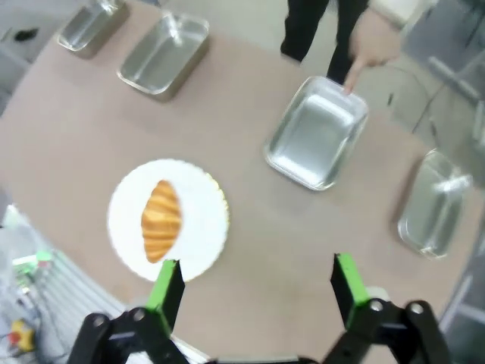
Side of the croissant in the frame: left.
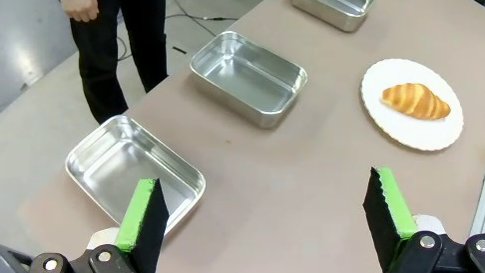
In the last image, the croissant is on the right.
